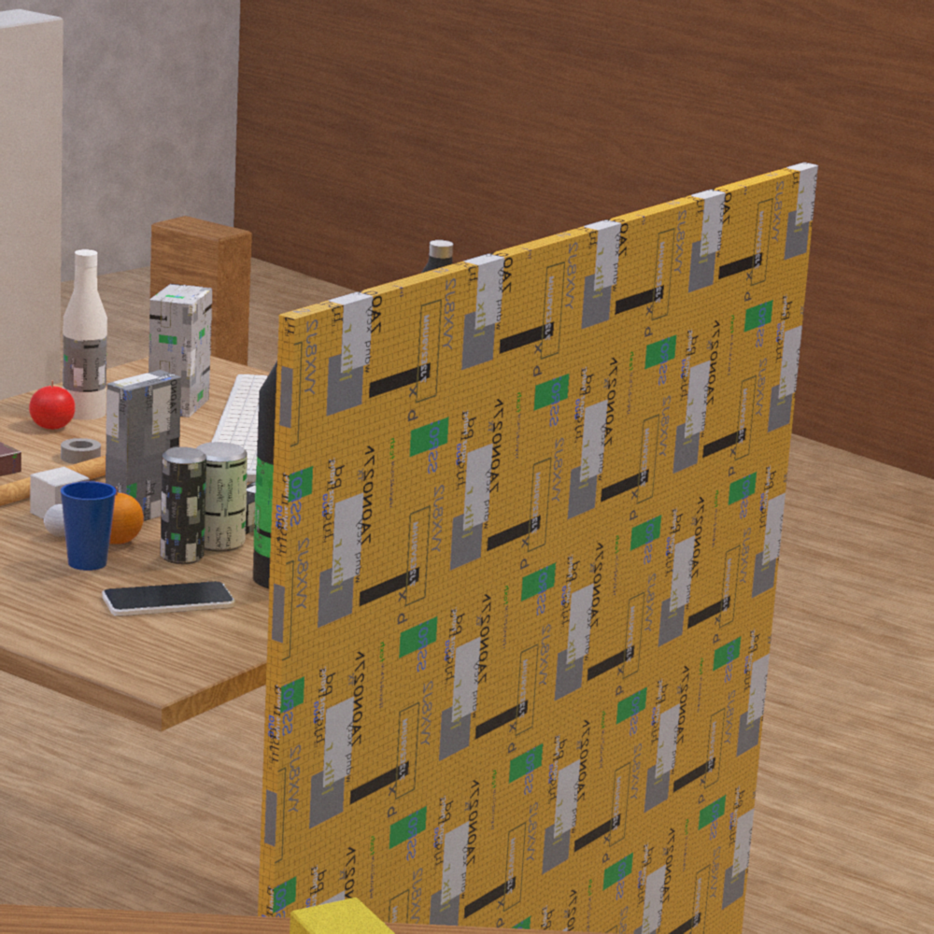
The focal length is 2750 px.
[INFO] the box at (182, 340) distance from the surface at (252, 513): 0.48 m
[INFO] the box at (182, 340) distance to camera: 3.82 m
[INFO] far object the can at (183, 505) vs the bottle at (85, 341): the bottle
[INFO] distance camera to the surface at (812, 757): 4.67 m
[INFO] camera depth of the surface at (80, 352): 3.79 m
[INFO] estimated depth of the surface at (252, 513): 3.42 m
